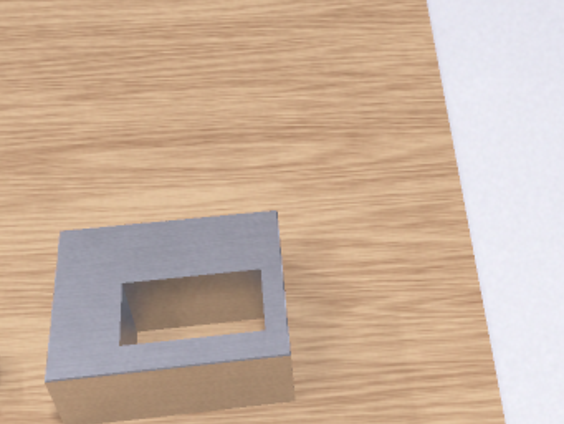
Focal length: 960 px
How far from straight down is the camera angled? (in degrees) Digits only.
40
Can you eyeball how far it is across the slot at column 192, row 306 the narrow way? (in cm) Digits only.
2.5
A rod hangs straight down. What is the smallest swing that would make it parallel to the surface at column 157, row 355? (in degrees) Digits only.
90
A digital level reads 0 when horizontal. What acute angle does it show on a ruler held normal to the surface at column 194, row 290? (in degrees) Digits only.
0
